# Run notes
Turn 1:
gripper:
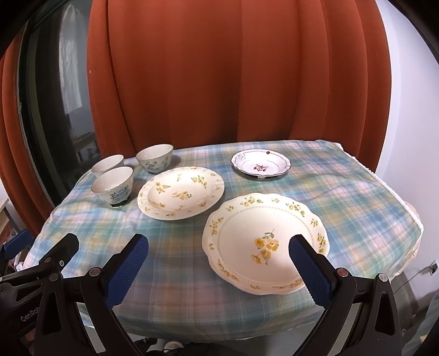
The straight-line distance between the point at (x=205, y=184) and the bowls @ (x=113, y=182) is 26.4 centimeters.
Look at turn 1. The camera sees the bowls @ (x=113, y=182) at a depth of 41.1 centimeters.
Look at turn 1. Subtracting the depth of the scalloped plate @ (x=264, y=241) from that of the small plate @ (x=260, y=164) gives 23.6 centimeters.
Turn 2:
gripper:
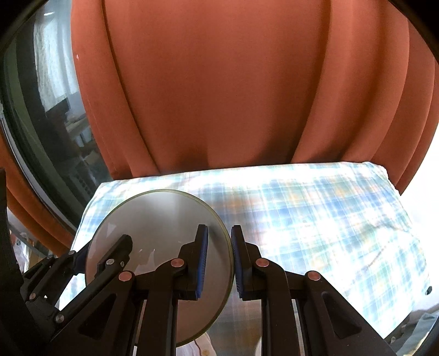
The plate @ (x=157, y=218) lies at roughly 13.5 centimeters from the camera.
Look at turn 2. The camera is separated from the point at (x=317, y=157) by 50.2 centimeters.
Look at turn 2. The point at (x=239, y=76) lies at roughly 30.9 centimeters from the camera.
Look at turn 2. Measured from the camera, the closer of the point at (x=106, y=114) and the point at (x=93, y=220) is the point at (x=106, y=114).
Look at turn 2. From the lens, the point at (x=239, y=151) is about 48.7 centimeters away.
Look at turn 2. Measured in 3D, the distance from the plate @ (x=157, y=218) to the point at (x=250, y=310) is 25.8 centimeters.
